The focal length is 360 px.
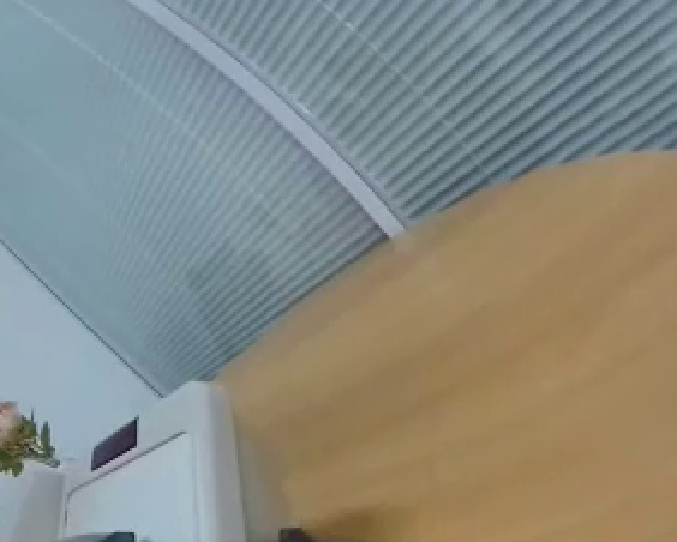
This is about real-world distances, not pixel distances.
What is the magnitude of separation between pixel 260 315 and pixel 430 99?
0.593 meters

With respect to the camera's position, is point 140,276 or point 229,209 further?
point 140,276

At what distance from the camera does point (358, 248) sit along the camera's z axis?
2.436ft

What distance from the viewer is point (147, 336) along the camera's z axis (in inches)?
43.06

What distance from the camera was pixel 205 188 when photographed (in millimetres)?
764

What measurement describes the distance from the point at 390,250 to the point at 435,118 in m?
0.220

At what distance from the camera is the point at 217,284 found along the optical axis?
88.7 centimetres

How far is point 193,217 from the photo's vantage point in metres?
0.808

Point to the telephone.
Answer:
(176, 468)

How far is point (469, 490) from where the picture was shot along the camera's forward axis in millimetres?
163

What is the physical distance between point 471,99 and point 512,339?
18.03 inches

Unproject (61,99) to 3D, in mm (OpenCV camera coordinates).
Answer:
(-635, -476, 719)

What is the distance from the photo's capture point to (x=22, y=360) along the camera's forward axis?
1055 millimetres

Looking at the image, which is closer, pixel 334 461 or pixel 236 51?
pixel 334 461

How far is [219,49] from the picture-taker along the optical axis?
602 mm

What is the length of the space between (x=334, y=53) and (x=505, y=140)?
0.950 ft

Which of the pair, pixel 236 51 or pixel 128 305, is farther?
pixel 128 305

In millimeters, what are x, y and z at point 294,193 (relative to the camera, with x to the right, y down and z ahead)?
(-81, -152, 723)
